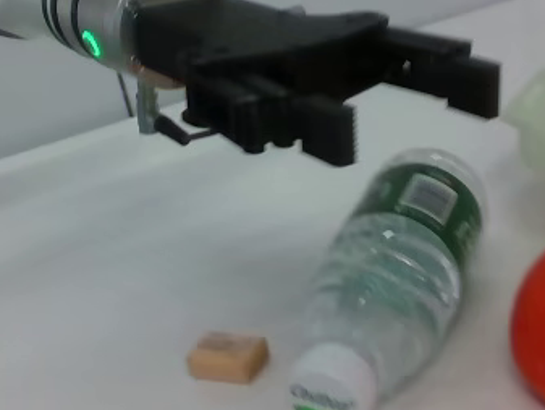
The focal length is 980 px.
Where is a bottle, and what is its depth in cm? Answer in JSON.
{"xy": [388, 277], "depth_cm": 40.4}
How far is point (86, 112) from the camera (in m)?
0.91
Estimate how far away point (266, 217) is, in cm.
60.9
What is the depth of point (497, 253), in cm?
49.7
